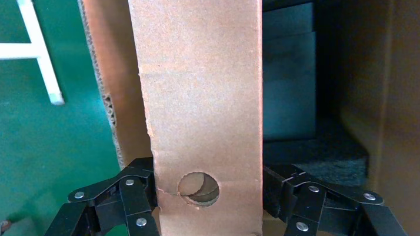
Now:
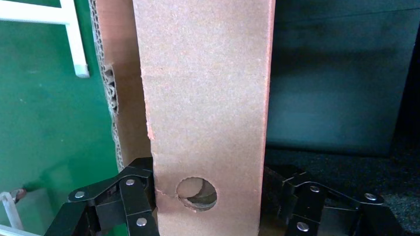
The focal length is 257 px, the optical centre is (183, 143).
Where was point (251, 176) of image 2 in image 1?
moved
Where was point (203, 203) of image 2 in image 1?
moved
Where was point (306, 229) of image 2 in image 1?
on the gripper
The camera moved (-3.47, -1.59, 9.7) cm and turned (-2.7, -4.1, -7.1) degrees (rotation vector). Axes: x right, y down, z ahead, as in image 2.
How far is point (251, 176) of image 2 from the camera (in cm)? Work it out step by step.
Same point in image 1: it moved, so can't triangulate
Depth: about 12.1 cm
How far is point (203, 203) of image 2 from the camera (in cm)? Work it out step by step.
Same point in image 1: it moved, so can't triangulate
Depth: about 13.6 cm
